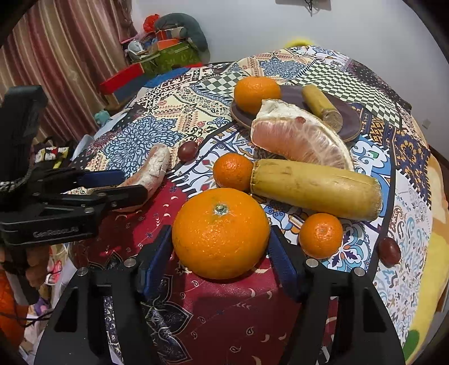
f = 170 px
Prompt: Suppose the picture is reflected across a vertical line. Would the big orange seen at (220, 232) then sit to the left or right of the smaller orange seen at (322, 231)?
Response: right

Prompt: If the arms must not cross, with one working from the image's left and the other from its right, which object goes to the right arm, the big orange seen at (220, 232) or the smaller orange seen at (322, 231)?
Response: the smaller orange

